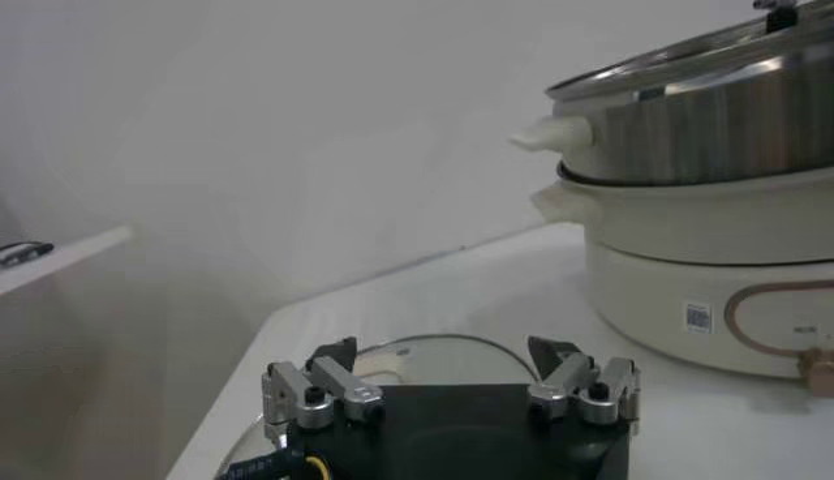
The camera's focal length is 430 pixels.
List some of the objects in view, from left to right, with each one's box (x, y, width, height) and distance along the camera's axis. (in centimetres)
black object: [0, 241, 55, 26]; 51.7 cm
white shelf: [0, 226, 133, 69]; 42.5 cm
stainless steel steamer pot: [515, 0, 319, 187]; 22.3 cm
white electric cooking pot: [533, 168, 301, 97]; 23.7 cm

